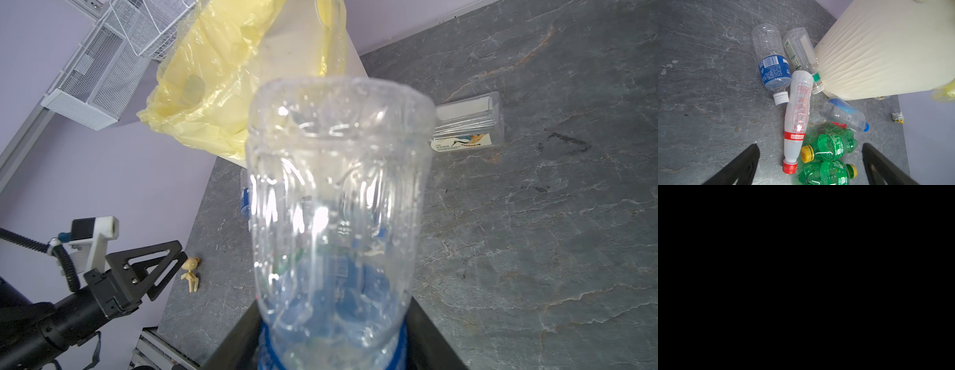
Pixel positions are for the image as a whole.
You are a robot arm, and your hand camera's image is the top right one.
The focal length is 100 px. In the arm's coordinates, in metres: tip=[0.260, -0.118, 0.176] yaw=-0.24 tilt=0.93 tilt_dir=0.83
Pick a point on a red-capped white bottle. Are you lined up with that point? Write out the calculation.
Red-capped white bottle: at (797, 115)
Where the gripper would land if it went straight down: (765, 137)
Error right in the picture ≈ 0.048 m
Error up in the picture ≈ 0.041 m
Picture right, in the arm's axes = (cos(yaw), sin(yaw)) = (cos(-0.24), sin(-0.24)) = (0.971, -0.238)
Picture up, in the arm's axes = (-sin(yaw), cos(yaw)) = (0.238, 0.971)
Move = error right × picture right + error up × picture up = 0.048 × (0.971, -0.238) + 0.041 × (0.238, 0.971) = (0.056, 0.028) m
Goal = tip + move = (0.260, -0.118) + (0.056, 0.028) = (0.316, -0.090) m
Length of the move = √(0.056² + 0.028²) = 0.063 m
Lined up (within 0.02 m)? 0.063 ≥ 0.02, so no
